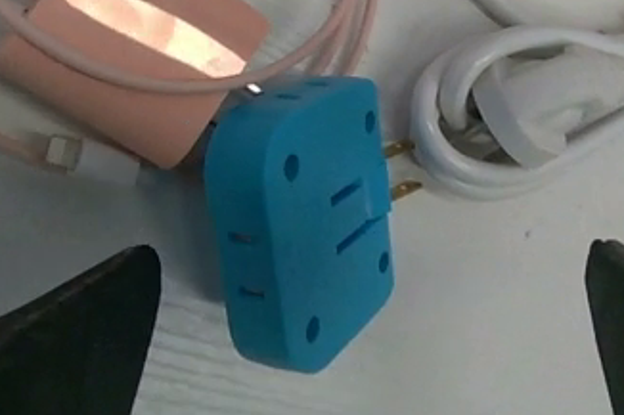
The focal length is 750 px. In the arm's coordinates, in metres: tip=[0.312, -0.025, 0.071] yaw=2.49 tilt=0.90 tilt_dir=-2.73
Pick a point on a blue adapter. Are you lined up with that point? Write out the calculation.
Blue adapter: pixel (295, 167)
Spot straight below the gripper: (319, 229)
Offset right in the image ≈ -0.007 m
Offset up in the image ≈ 0.015 m
Image right, in the arm's axes = (cos(yaw), sin(yaw)) = (cos(2.49), sin(2.49)) = (-0.795, 0.606)
Image up, in the arm's axes = (-sin(yaw), cos(yaw)) = (-0.606, -0.795)
Move = offset right × image right + offset up × image up = -0.007 × (-0.795, 0.606) + 0.015 × (-0.606, -0.795) = (-0.004, -0.016) m
Goal = tip + move = (0.312, -0.025) + (-0.004, -0.016) = (0.308, -0.041) m
Distance to move = √((-0.004)² + (-0.016)²) = 0.016 m
Lined up (within 0.02 m)? 0.016 < 0.02, so yes
